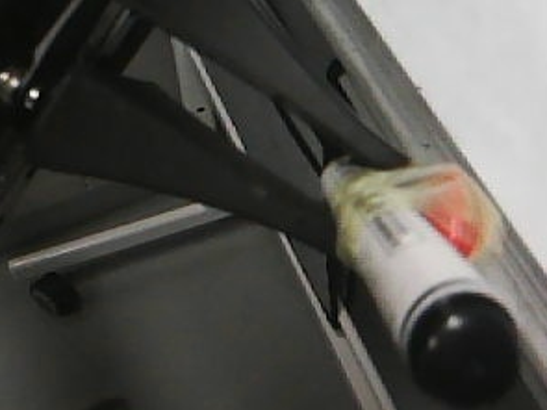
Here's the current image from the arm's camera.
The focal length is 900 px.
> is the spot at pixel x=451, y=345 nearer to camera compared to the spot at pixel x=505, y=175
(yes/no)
Yes.
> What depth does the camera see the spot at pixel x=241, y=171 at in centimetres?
18.7
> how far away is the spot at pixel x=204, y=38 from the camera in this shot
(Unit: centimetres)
18.1
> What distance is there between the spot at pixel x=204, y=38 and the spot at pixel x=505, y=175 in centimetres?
15.2
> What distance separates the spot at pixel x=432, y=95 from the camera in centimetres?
33.2
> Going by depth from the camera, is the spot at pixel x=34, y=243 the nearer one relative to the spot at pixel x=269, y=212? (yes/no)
No.
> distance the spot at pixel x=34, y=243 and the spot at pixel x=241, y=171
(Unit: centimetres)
121.3
